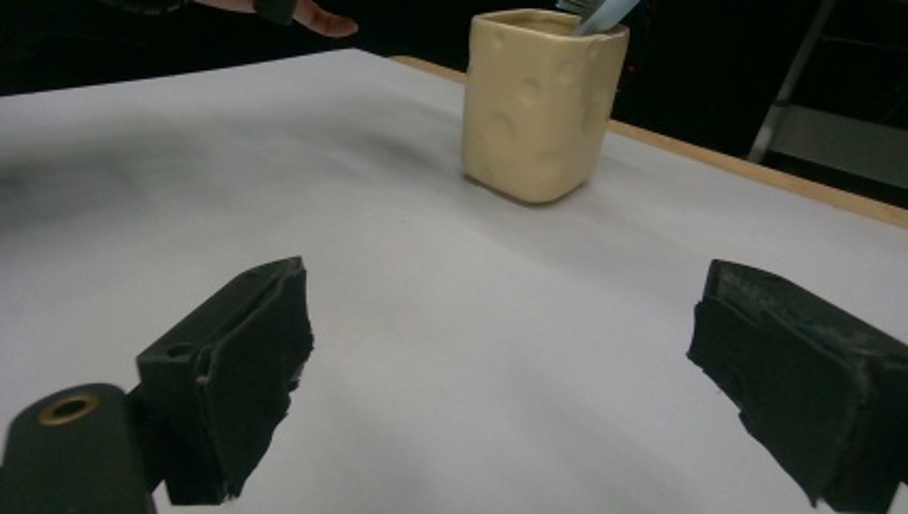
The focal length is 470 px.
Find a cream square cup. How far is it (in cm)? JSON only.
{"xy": [542, 73], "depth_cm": 27.0}
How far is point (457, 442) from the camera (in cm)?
17.6
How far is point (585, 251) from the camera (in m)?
0.29
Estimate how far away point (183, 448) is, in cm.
6.4
